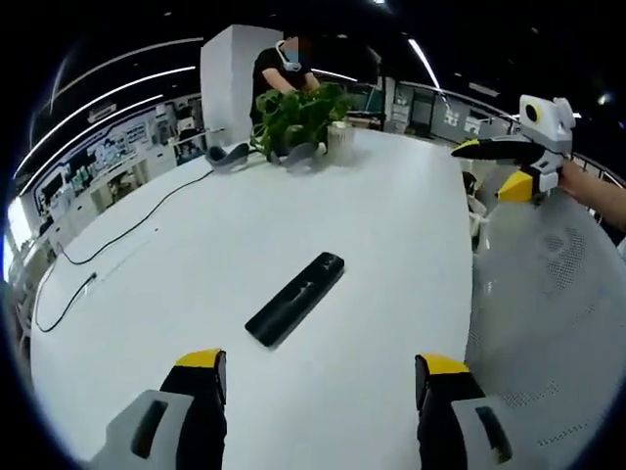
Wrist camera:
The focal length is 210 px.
The remote control closer than the surface at (361, 147)? (Y/N)
It may not be in the frame, in which case answer N/A.
=> Y
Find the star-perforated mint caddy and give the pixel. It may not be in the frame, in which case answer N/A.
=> N/A
Point to a potted plant. It may not be in the frame, in which case answer N/A.
=> (294, 117)
Give an estimate of the distance between the surface at (307, 170) and the surface at (201, 184). Measure in inches.
=> 13.1 inches or so.
